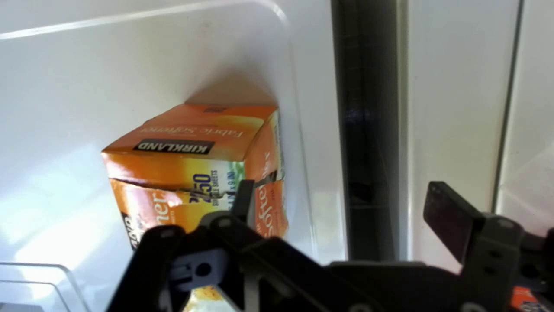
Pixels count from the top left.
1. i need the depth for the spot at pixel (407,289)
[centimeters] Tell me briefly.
The distance from the camera to the spot at pixel (407,289) is 8.6 centimeters.
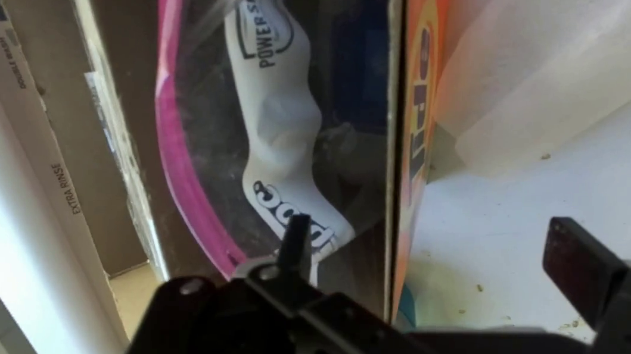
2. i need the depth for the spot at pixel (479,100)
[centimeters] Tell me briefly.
The distance from the camera to the spot at pixel (479,100) is 33.1 centimeters.
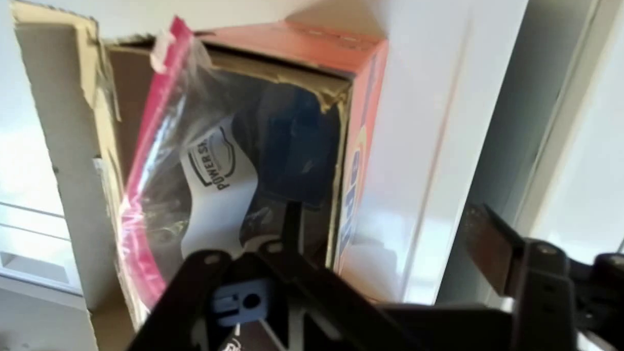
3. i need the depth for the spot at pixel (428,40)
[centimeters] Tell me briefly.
The distance from the camera to the spot at pixel (428,40) is 31.7 centimeters.
